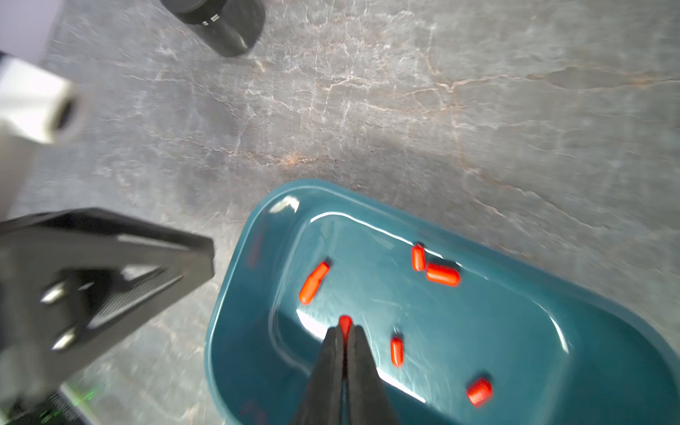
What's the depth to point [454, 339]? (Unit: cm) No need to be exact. 18 centimeters.
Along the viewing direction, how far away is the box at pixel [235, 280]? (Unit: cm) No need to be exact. 16 centimeters.
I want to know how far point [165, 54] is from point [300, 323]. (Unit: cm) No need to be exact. 32 centimeters.
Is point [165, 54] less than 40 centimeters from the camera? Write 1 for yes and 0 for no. 1
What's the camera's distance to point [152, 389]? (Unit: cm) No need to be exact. 25 centimeters.
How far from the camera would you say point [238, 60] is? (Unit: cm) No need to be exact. 25 centimeters.
